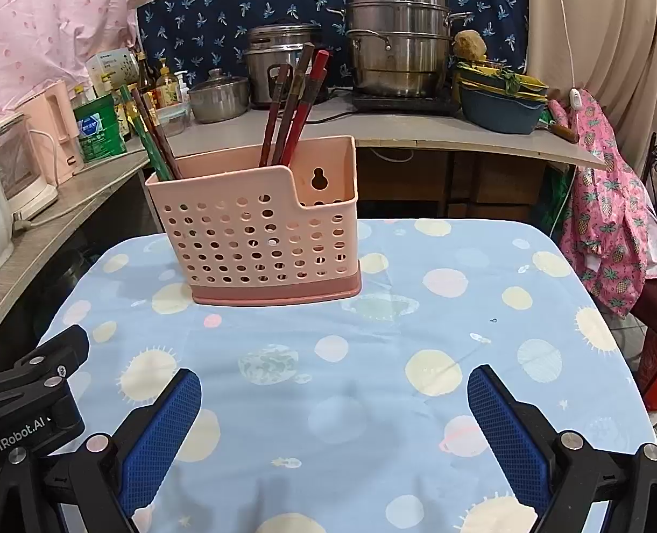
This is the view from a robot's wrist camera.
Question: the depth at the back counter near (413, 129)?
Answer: 67.9 cm

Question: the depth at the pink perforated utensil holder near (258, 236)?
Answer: 28.7 cm

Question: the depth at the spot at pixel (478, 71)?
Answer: 62.2 cm

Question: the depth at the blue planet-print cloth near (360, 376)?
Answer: 26.0 cm

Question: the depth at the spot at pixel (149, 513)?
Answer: 17.0 cm

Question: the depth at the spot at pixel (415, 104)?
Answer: 75.9 cm

